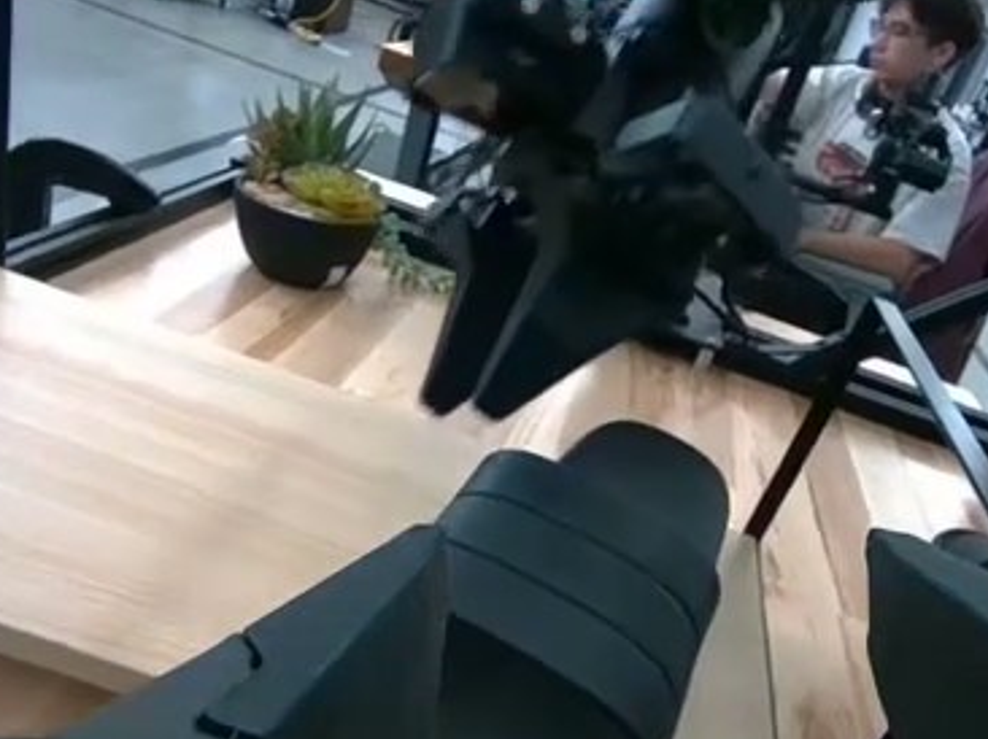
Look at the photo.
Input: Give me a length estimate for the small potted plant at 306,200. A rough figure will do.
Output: 5 inches
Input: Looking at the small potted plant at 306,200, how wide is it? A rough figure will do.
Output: 4 inches
